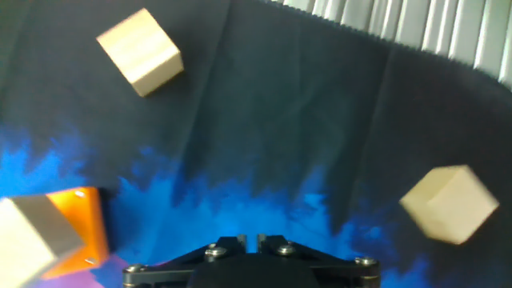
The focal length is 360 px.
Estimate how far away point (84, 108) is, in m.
0.42
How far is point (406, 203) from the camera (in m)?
0.46
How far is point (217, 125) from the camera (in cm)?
43.8
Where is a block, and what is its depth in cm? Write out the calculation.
Position in the image: (141, 49)
Endpoints: (119, 69), (165, 34)
Size in the image = sqrt((165 - 119)^2 + (69 - 34)^2) = 58 px
Real size: about 6.0 cm
Distance = focal length * real size / size in the image = 360 * 6.0 / 58 = 37.2 cm
